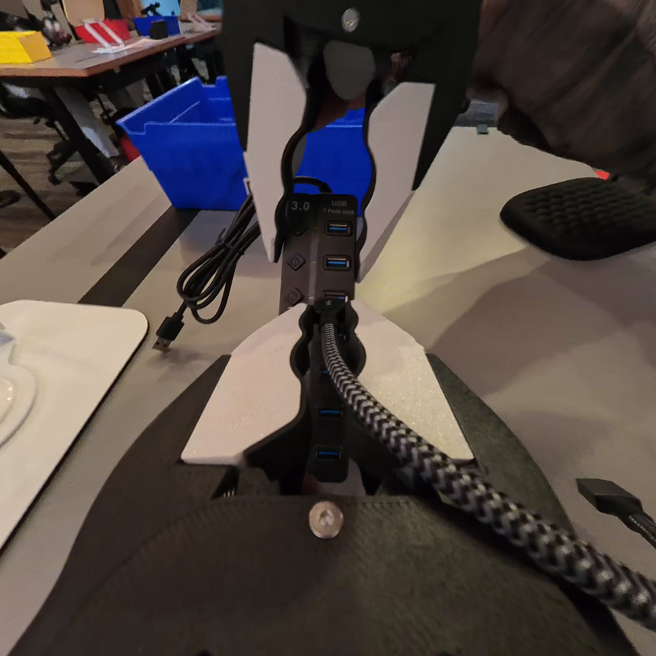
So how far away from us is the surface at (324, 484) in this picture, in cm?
17.2
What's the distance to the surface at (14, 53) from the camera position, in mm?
1488
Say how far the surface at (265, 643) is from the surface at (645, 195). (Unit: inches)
21.4
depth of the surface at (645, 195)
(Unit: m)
0.341
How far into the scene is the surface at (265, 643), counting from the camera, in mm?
37
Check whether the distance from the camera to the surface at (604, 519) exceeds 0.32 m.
no
